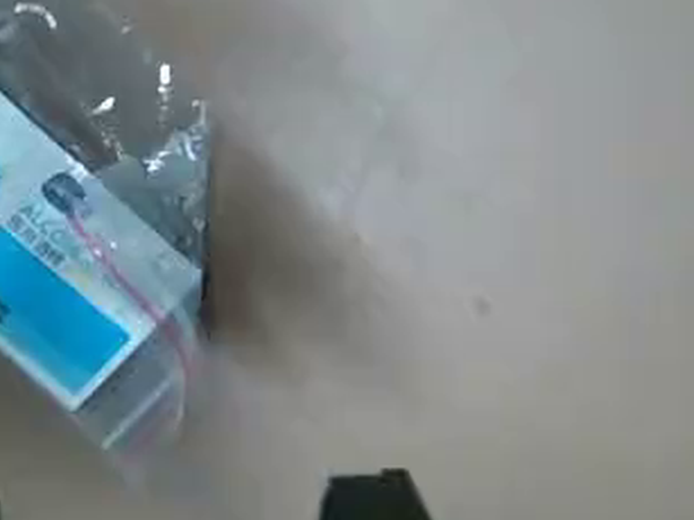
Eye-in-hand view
distance the spot at <561, 96> and the spot at <403, 430>
Measure in centimeters.
Answer:
10.1 centimetres
Estimate, in the real 3D scene, the distance from the spot at <120, 405> to the spot at <96, 297>. Measure in centimeters.
Answer:
3.2 centimetres
Estimate the distance from the camera to the spot at <403, 430>. Measure in centimeters.
Answer:
25.5 centimetres
Measure the straight-line distance from the spot at <645, 469> to the spot at <161, 265>. Measure in centimeters.
Answer:
15.4 centimetres
